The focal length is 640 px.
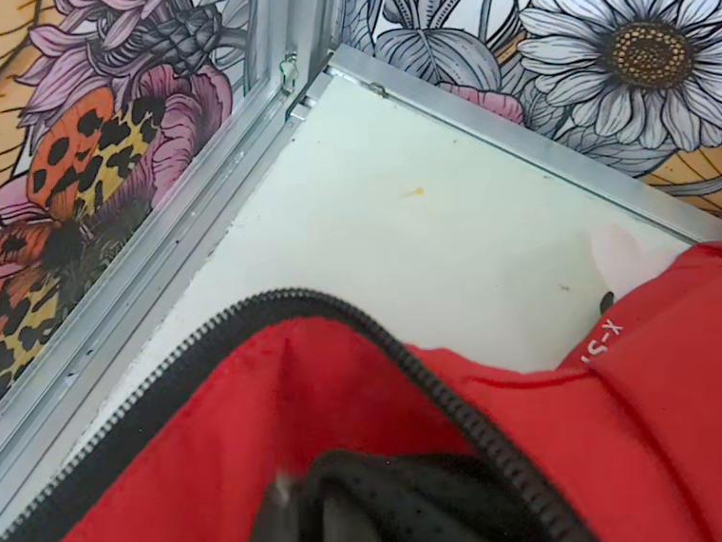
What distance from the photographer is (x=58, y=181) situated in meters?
0.264

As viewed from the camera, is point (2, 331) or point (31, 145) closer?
point (31, 145)

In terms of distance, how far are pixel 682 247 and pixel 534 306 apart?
9.3cm

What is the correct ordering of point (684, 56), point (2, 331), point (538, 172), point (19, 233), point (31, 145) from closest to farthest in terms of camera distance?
1. point (31, 145)
2. point (19, 233)
3. point (2, 331)
4. point (684, 56)
5. point (538, 172)

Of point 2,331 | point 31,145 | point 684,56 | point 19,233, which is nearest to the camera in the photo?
point 31,145

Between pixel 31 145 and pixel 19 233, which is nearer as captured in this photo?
pixel 31 145

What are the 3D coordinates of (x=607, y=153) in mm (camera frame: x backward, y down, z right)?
(-389, -68, 146)

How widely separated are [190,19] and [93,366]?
0.551 feet

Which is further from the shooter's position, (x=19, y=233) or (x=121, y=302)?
(x=121, y=302)

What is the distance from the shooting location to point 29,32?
20.5 centimetres

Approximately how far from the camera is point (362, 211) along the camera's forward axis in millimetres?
331

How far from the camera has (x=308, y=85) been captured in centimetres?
39.7

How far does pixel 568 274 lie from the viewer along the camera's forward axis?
33.1cm

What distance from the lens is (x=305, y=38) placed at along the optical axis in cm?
38.9

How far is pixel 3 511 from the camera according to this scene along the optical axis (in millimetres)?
297

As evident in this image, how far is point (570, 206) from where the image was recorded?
351 mm

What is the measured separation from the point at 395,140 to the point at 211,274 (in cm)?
12.5

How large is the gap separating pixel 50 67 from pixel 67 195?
0.066 metres

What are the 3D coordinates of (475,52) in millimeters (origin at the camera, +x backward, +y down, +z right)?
(-376, -124, 68)

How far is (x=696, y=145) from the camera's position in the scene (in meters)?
0.359

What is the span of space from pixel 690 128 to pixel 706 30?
5.8cm

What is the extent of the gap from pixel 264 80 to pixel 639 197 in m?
0.237

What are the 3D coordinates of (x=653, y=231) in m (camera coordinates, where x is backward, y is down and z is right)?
(-0.350, -0.022, 0.152)
